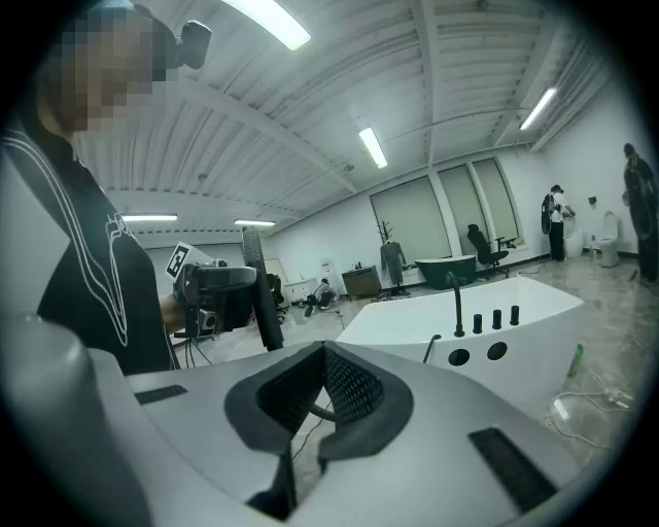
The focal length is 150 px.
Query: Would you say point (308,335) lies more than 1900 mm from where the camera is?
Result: yep
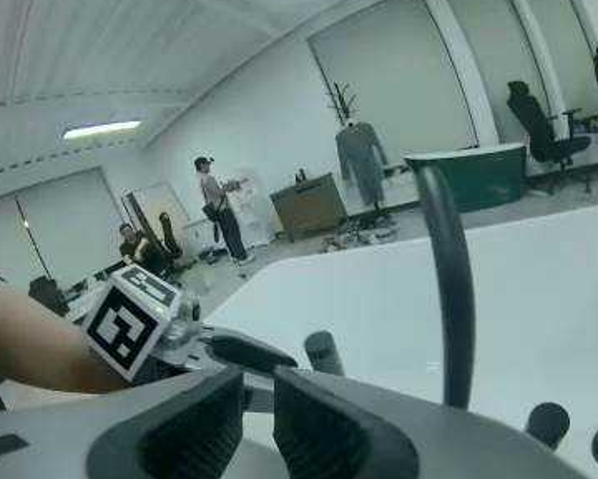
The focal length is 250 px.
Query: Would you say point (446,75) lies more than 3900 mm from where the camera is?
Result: nope
